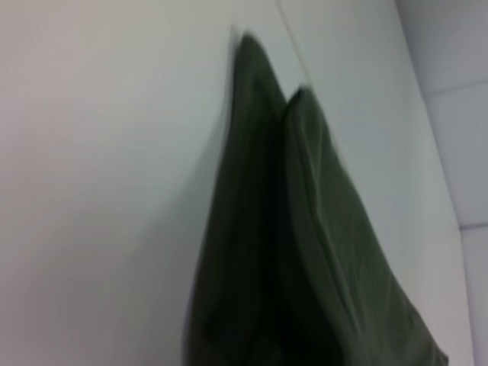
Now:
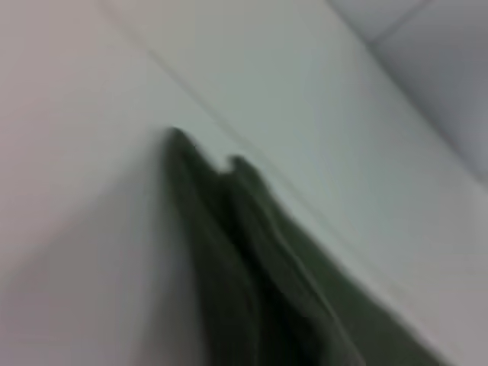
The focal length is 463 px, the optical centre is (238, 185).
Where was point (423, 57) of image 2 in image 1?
out of view
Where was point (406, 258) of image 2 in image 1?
[336, 106]
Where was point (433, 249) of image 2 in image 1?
[362, 117]
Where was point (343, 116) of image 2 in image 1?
out of view
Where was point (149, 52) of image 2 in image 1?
out of view
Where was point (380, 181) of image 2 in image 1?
[337, 22]
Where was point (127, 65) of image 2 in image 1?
out of view
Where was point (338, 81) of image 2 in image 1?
out of view
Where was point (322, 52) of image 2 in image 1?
out of view
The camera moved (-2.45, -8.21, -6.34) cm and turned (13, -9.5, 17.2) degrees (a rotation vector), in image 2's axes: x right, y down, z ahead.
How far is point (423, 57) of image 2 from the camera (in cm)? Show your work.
Match in image 1: out of view, so can't triangulate
Depth ≈ 84.5 cm
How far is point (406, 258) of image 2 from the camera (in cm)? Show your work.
Match in image 1: (336, 106)
Lens distortion: small
With the camera's turn undone = (336, 106) rotated by (-13, 9.5, -17.2) degrees = (403, 172)
Parallax in y = 172 - 258 = -86 px
Pixels from centre = 172 - 185 = -13 px
Depth = (focal length * move down - pixels from centre * move ahead) / parallax = (463 * (-8.21) - (-13) * (-6.34)) / (-86) = (-3801.23 - 82.42) / (-86) = -3883.65 / (-86) = 45.2 cm
